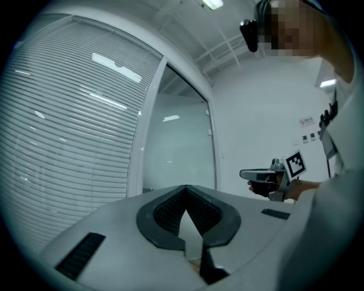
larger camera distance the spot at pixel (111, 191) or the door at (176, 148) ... The door at (176, 148).
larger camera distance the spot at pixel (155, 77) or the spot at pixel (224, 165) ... The spot at pixel (224, 165).
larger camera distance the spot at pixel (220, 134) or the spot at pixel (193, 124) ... The spot at pixel (220, 134).
